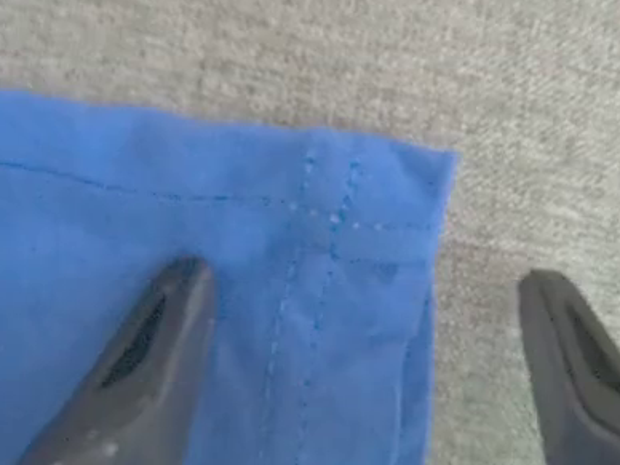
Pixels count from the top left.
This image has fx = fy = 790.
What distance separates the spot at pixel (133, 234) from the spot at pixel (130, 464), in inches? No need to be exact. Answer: 1 inch
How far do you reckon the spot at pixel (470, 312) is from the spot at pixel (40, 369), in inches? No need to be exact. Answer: 2 inches
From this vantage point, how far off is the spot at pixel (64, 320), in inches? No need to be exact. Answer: 4 inches
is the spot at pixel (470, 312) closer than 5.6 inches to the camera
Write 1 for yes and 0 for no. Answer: 1
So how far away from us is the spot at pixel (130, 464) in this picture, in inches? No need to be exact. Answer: 3 inches
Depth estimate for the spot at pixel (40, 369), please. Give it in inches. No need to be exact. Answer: 4 inches
